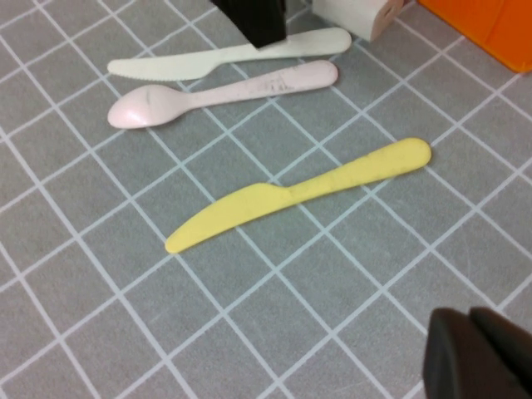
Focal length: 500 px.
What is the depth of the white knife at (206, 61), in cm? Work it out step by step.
True size: about 17.5 cm
Edge pixels: (117, 74), (352, 40)
Size in the image = sqrt((352 - 117)^2 + (74 - 40)^2) = 237 px
Depth = focal length * true size / size in the image = 500 * 17.5 / 237 = 36.9 cm
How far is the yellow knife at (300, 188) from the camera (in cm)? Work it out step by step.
True size: about 17.4 cm
Edge pixels: (172, 233), (428, 144)
Size in the image = sqrt((428 - 172)^2 + (233 - 144)^2) = 271 px
Depth = focal length * true size / size in the image = 500 * 17.4 / 271 = 32.1 cm
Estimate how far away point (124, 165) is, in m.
0.34
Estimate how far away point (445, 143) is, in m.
0.34
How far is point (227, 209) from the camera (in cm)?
31.8
